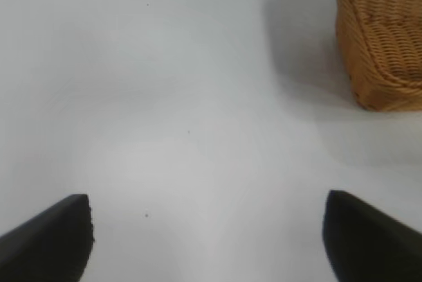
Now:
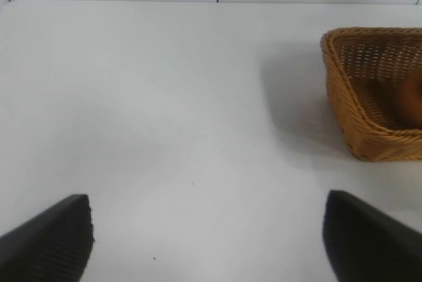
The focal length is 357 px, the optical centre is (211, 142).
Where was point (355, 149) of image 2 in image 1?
[362, 98]
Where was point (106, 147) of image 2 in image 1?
[91, 93]
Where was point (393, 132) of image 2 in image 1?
[408, 84]
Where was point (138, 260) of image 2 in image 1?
[128, 217]
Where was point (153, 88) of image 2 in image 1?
[143, 25]
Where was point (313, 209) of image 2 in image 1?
[313, 164]
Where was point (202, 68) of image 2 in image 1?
[197, 2]
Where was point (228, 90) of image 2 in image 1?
[226, 28]
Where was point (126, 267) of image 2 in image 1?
[116, 223]
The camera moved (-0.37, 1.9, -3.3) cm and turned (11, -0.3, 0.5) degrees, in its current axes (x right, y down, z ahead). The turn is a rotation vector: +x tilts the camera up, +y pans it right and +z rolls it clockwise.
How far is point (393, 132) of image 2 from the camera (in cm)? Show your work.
In image 1: (408, 84)
Lens distortion: small
With the camera's turn undone = (408, 84) rotated by (-11, 0.3, -0.5) degrees = (408, 151)
Disparity in y = 151 - 132 = 19 px
Pixels from centre = 151 - 142 = 9 px
Depth = (focal length * move down - pixels from centre * move ahead) / disparity = (357 * 1.9 - 9 * (-3.3)) / 19 = (678.3 - (-29.7)) / 19 = 708 / 19 = 37.3 cm
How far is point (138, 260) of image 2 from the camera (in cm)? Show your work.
In image 1: (128, 217)
Lens distortion: small
With the camera's turn undone = (128, 217) rotated by (-11, 0.3, -0.5) degrees = (126, 293)
Disparity in y = 293 - 260 = 33 px
Pixels from centre = 293 - 142 = 151 px
Depth = (focal length * move down - pixels from centre * move ahead) / disparity = (357 * 1.9 - 151 * (-3.3)) / 33 = (678.3 - (-498.3)) / 33 = 1176.6 / 33 = 35.7 cm
